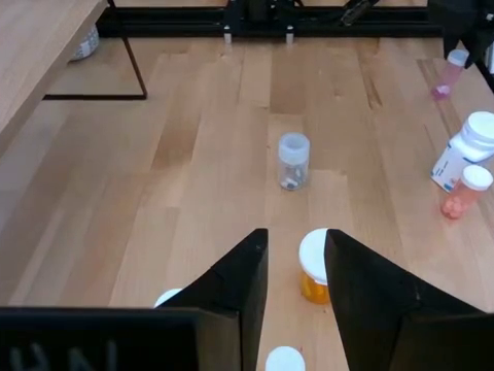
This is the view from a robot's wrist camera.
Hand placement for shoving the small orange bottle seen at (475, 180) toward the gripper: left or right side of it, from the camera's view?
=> Right.
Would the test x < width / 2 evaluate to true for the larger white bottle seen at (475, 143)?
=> No.
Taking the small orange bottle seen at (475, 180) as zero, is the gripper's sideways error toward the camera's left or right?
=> Left.
